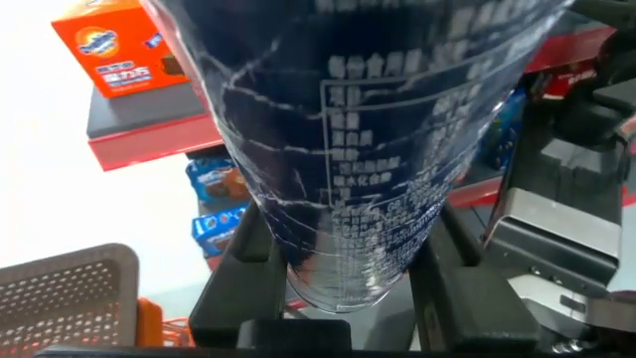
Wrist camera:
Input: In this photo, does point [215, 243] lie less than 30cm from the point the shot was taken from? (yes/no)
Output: no
